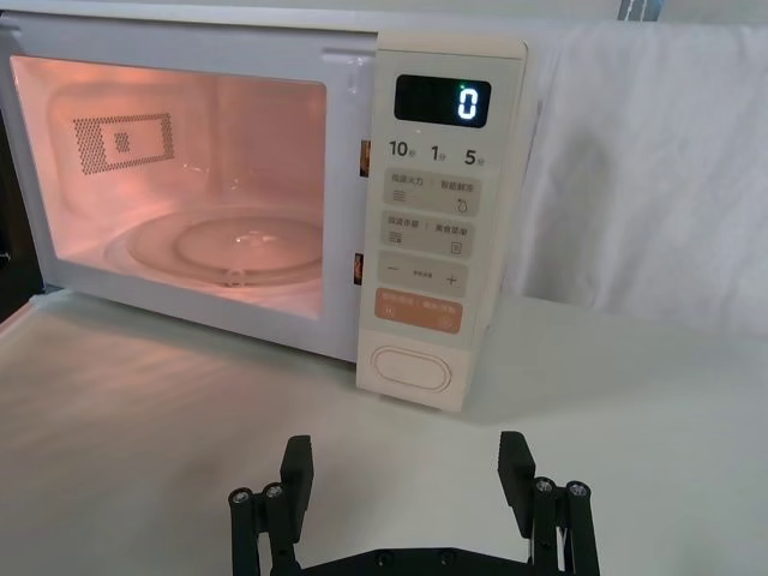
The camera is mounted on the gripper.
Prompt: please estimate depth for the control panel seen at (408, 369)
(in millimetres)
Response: 334 mm

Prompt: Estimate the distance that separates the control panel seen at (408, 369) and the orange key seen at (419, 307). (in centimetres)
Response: 5.0 cm

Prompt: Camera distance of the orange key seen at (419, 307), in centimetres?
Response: 31.2 cm

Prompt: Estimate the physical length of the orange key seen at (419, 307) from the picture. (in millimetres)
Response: 58 mm

